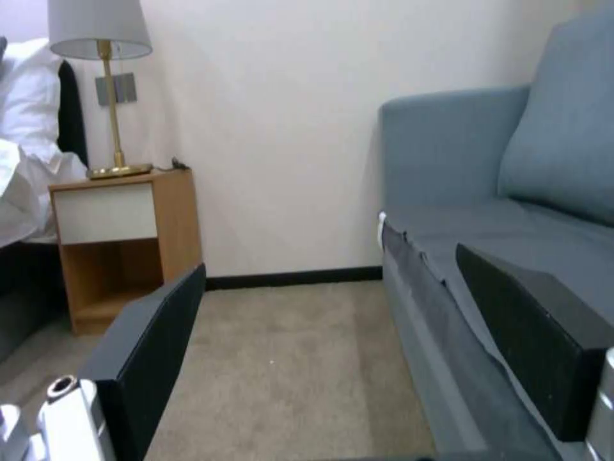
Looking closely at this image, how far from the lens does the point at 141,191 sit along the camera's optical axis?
108.1 centimetres

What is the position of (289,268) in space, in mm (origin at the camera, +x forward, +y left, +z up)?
(1449, 81, -143)

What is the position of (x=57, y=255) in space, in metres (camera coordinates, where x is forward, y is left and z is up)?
(1.218, 0.972, -0.082)

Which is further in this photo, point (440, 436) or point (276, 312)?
point (276, 312)

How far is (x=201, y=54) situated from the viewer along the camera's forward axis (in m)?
1.325

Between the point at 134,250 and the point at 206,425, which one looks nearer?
the point at 206,425

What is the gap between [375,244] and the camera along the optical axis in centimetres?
140.7

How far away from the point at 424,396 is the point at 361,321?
55.6 cm

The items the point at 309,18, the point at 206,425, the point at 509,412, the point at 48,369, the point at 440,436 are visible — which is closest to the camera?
the point at 509,412

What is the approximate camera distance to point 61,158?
126.2 centimetres

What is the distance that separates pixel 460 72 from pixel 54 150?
1.637 meters

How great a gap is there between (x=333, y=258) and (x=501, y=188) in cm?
68.1

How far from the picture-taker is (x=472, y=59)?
1255 mm

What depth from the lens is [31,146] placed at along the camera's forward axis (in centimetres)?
117.2

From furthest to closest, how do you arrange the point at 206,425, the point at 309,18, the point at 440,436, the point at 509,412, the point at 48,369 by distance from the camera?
the point at 309,18 → the point at 48,369 → the point at 206,425 → the point at 440,436 → the point at 509,412

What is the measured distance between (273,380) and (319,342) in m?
0.203

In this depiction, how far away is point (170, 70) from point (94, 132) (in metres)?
0.413

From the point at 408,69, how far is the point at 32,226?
140.8 cm

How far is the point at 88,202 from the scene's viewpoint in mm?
1094

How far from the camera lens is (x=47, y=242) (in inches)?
44.27

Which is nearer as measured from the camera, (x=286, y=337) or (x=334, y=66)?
(x=286, y=337)

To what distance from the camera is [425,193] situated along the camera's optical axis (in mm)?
1169

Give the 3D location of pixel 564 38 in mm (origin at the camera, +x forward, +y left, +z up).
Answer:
(937, -769, 422)
